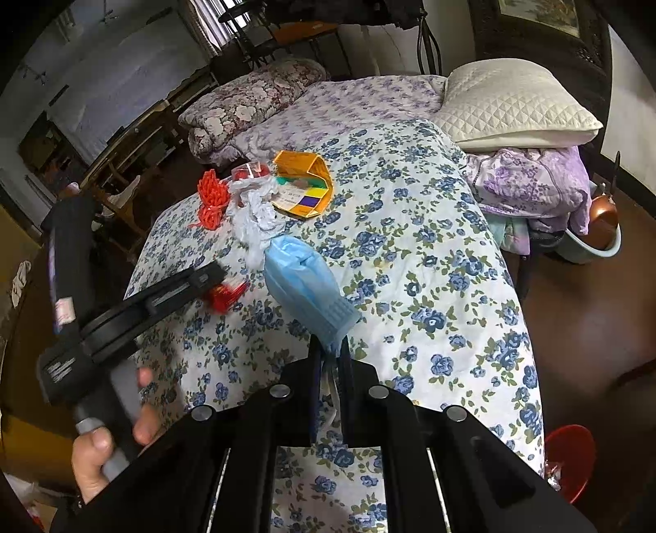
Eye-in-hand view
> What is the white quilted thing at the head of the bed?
It is a pillow.
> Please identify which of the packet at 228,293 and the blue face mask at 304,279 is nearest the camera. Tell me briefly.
Closer: the blue face mask
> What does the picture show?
A hand-held gripper reaches over a bed with a blue floral sheet and a few small items on it, in a room with wooden furniture.
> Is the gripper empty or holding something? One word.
Holding
